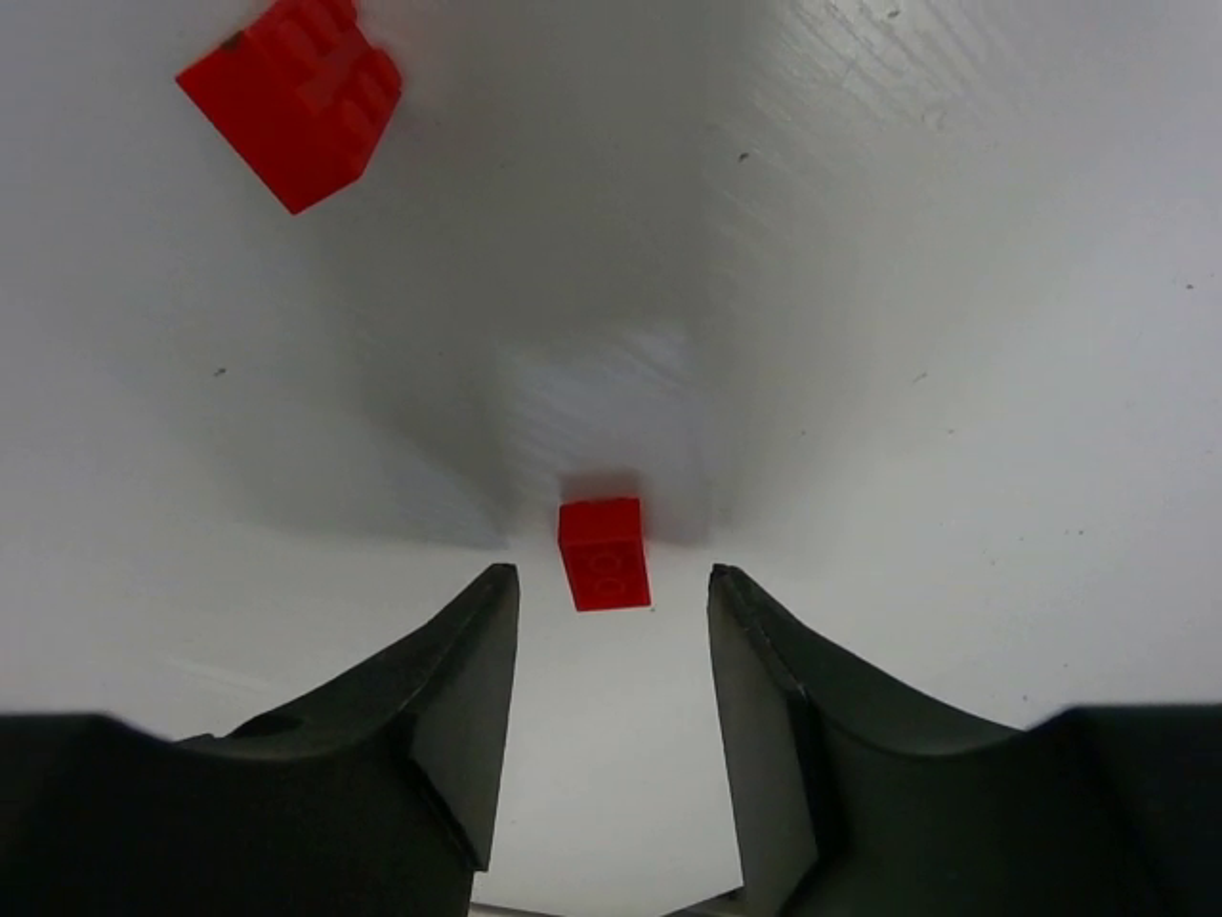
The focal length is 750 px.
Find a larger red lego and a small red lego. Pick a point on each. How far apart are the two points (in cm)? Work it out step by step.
Larger red lego: pixel (293, 98), depth ≈ 7.1 cm
Small red lego: pixel (606, 554), depth ≈ 13.9 cm
Difference across the image ≈ 5.8 cm
Depth difference = 13.9 − 7.1 = 6.8 cm
Total distance = √(difference across the image² + depth difference²) = √(5.8² + 6.8²) = 8.9 cm
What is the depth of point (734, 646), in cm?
11.2
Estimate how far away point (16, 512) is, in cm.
14.4
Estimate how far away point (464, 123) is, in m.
0.095
